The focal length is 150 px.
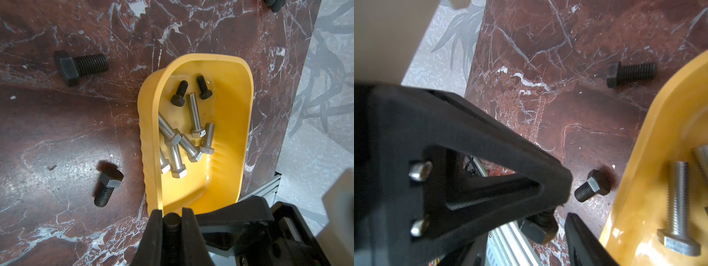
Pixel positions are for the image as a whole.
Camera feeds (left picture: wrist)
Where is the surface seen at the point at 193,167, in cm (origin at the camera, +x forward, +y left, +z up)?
(27.0, -2.9, -5.7)

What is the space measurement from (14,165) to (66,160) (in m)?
0.04

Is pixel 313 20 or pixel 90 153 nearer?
pixel 90 153

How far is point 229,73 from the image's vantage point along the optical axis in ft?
0.69

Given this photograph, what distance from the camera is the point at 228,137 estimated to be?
25.6 centimetres

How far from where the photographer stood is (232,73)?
20.8 cm

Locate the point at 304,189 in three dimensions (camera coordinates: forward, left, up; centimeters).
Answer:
(57.3, -47.7, -19.7)

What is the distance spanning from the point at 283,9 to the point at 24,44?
18.14 inches

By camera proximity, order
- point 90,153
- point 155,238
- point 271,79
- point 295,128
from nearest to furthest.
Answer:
point 155,238
point 90,153
point 271,79
point 295,128

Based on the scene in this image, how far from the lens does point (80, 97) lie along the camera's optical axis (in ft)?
0.48

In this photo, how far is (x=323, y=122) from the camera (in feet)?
1.71

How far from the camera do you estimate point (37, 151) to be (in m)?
0.14

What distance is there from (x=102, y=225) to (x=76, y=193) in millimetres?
59

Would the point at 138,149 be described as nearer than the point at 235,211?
No

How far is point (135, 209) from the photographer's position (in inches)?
8.67

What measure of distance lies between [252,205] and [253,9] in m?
0.32

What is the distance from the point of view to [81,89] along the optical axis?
0.14 meters
